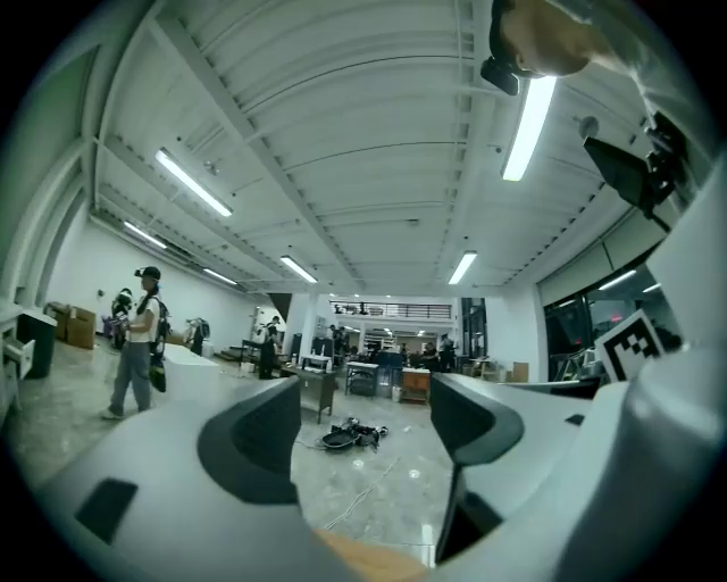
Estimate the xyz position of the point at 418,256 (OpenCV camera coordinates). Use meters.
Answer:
(0.994, -0.661, 2.914)

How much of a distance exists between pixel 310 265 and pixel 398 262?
1949 millimetres

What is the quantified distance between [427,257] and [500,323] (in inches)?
110.59

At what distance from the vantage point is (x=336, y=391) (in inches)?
148.92

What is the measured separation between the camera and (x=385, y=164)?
4.562 ft

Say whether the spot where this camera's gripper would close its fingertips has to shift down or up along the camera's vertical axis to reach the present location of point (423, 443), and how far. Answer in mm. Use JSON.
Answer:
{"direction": "down", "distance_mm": 1844}

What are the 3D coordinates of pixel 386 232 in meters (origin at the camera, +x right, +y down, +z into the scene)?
(0.353, -0.893, 2.400)

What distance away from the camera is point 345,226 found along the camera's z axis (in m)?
2.378

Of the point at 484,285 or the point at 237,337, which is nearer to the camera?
the point at 484,285

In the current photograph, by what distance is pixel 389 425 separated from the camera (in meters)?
2.206

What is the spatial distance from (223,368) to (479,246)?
6.175 meters

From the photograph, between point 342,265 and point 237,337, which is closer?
point 342,265

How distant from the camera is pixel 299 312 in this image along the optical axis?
4.947 m

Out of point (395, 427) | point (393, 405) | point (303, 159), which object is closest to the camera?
point (303, 159)

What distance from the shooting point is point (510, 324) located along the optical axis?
3209 millimetres

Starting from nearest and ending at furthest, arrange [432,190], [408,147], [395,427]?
[408,147] < [432,190] < [395,427]

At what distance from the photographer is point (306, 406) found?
8.465ft

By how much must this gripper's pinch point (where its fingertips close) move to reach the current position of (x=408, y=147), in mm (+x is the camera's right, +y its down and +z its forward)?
(389, -1324, 1079)

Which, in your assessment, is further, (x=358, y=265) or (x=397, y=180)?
(x=358, y=265)

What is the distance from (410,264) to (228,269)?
4657 millimetres

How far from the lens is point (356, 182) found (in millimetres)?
1630

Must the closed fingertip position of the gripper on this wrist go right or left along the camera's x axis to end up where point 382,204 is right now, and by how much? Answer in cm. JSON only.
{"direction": "right", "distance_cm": 22.6}

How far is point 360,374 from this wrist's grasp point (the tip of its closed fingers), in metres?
4.493

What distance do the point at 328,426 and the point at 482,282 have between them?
422.4 centimetres

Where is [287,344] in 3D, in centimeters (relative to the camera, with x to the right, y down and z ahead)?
(-218.7, 151.2, 466.9)

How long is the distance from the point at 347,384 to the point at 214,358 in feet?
13.857

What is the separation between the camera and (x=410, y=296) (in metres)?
4.190
